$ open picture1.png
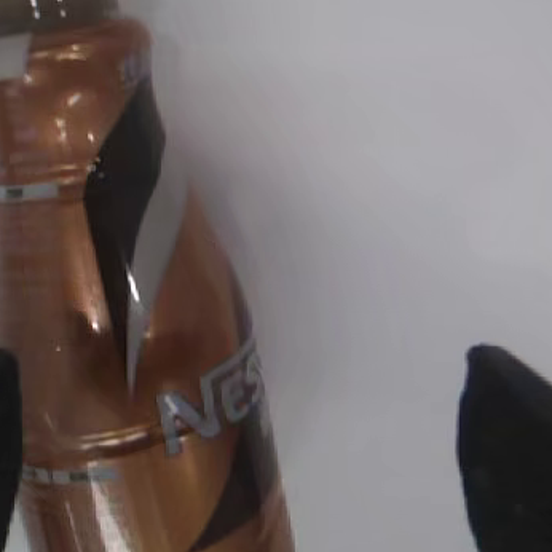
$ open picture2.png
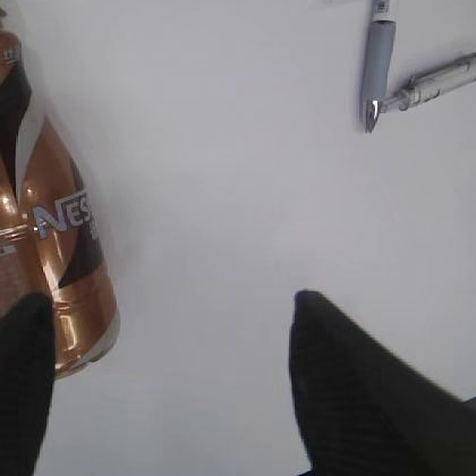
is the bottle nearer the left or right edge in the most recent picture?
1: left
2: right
1
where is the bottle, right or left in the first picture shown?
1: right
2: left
2
